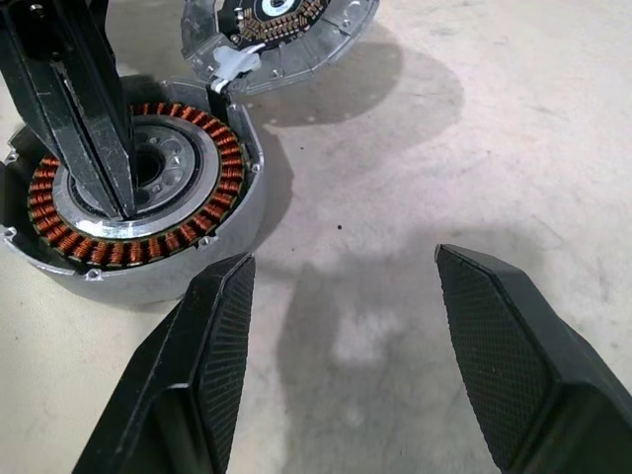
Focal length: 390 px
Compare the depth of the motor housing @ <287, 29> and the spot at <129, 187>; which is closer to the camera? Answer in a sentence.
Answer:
Of the spot at <129, 187> and the motor housing @ <287, 29>, the one nearer the lens is the spot at <129, 187>.
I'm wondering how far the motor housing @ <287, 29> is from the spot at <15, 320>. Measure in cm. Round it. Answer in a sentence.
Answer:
The motor housing @ <287, 29> lies at a distance from the spot at <15, 320> of about 15 cm.
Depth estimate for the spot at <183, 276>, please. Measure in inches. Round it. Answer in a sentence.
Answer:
In this image, the depth of the spot at <183, 276> is roughly 5 in.
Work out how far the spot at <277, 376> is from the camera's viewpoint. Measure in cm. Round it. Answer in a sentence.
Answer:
The camera sees the spot at <277, 376> at a depth of 13 cm.
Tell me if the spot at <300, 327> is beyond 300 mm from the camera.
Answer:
No.
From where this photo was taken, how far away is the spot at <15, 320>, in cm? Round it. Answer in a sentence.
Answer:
The spot at <15, 320> appears at a camera distance of 14 cm.
